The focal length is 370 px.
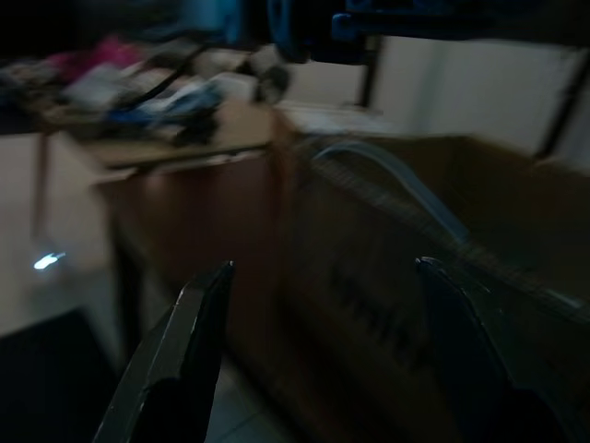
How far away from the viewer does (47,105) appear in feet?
3.059

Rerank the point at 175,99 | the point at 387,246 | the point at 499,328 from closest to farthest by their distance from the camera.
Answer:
the point at 499,328 → the point at 387,246 → the point at 175,99

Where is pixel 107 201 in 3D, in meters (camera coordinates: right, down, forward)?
(-0.307, -0.025, 0.615)

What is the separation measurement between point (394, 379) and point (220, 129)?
2.689 ft

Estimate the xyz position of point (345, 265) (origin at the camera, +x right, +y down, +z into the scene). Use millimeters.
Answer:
(42, 40, 307)

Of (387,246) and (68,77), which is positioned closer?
(387,246)

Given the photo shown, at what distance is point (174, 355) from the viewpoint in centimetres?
6.9

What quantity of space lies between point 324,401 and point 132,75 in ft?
3.170

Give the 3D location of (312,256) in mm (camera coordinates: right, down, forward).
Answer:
(18, 36, 348)

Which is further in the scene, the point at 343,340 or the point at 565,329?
the point at 343,340

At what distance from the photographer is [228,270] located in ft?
0.331

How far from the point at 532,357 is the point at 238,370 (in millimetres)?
341

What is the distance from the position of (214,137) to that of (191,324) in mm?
884

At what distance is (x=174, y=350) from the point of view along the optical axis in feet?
0.229

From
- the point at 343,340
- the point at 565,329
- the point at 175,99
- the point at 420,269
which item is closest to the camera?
the point at 420,269

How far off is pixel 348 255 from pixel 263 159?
600 millimetres

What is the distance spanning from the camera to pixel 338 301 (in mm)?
326

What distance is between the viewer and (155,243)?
0.520 meters

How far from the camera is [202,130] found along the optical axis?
86.6 cm

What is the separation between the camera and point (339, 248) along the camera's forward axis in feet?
1.015

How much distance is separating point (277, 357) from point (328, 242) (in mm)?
128

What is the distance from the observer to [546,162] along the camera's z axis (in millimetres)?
446
